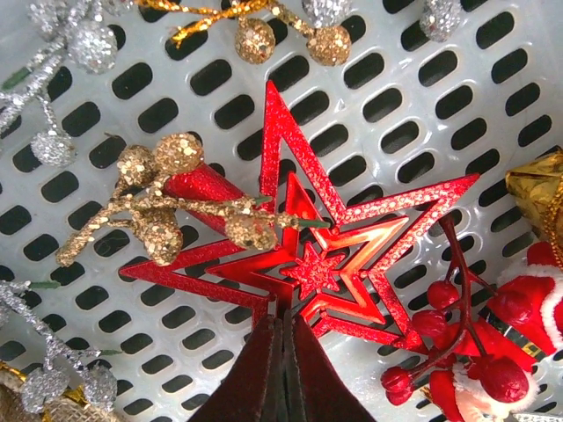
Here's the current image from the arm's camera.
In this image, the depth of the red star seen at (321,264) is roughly 9.4 cm.
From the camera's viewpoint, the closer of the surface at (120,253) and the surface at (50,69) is the surface at (50,69).
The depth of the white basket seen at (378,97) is 8.7 cm.
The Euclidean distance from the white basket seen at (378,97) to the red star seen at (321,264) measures 4.6 cm.
